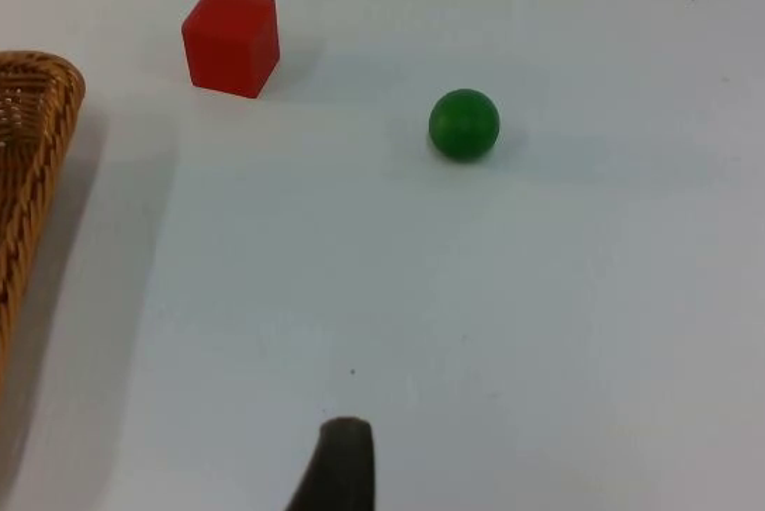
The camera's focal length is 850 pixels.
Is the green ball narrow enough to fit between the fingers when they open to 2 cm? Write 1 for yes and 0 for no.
0

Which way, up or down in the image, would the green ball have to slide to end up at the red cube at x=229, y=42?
Up

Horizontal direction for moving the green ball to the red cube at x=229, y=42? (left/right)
Left

